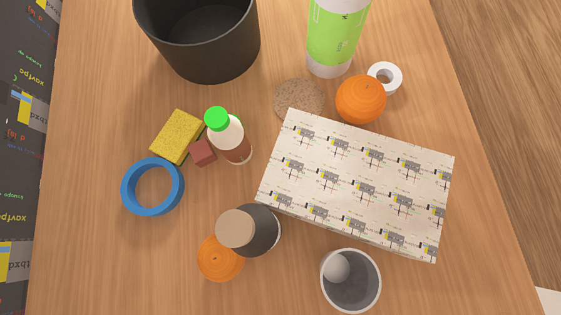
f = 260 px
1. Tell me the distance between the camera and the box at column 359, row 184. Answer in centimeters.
36.5 cm
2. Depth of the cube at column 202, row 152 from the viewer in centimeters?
43.7 cm
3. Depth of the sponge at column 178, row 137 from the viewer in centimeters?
45.5 cm
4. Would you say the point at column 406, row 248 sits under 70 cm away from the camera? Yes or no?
yes
